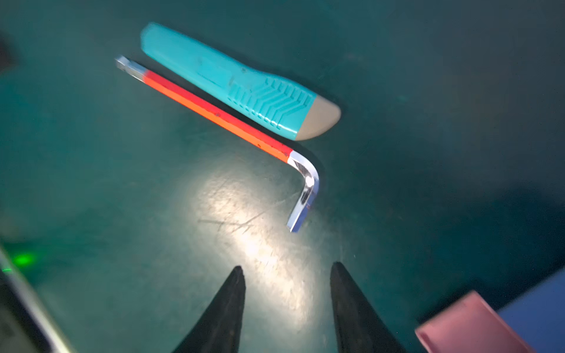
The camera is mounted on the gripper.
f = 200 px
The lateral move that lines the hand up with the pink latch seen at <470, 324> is 0.13 m to the right.
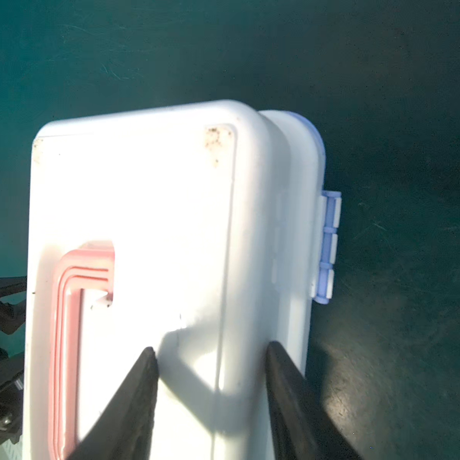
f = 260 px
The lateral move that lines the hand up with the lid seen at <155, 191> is 0.02 m to the left.
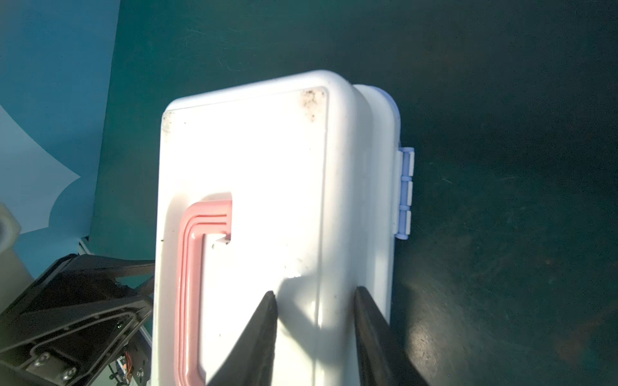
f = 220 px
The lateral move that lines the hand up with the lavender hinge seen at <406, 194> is 0.05 m to the right.
